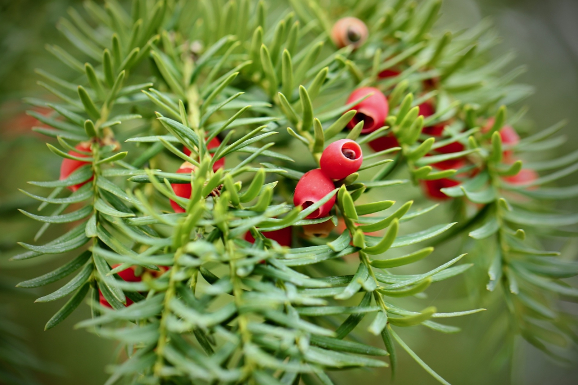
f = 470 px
sensor-to-yew berry @ column 182, row 186 distance ... 10.8cm
sensor-to-point column 219, row 216 distance ... 8.7cm
sensor-to-point column 185, row 135 distance ... 10.0cm
sensor-to-point column 380, row 43 distance ... 15.2cm
sensor-to-point column 402, row 124 distance ... 12.1cm
